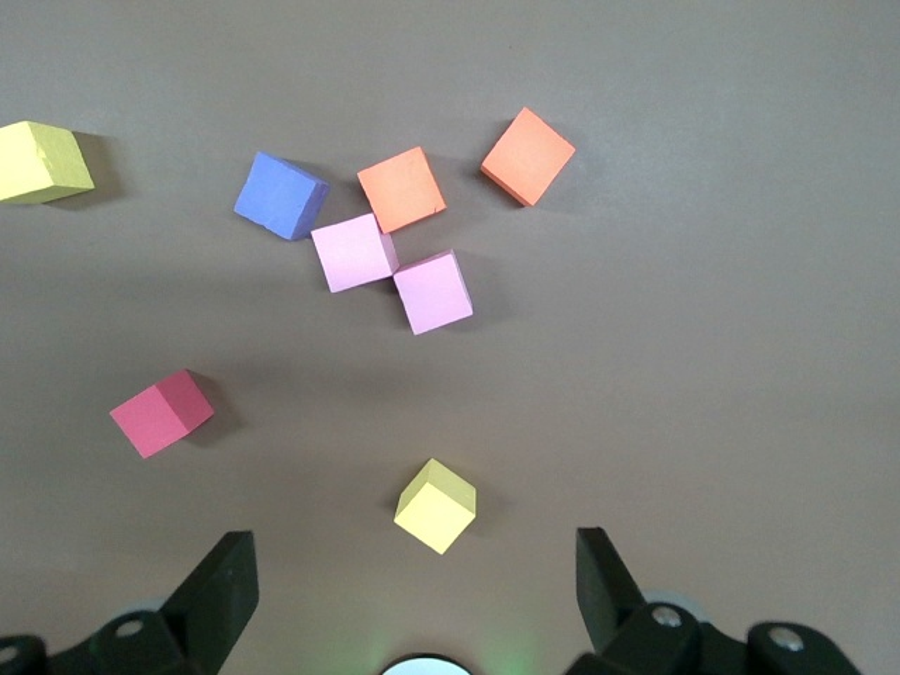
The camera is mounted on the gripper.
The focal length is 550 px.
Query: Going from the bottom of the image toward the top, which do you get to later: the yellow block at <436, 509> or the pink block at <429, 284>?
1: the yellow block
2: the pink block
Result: 2: the pink block
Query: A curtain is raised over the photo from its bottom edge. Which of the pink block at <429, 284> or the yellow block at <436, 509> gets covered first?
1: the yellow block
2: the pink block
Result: 1: the yellow block
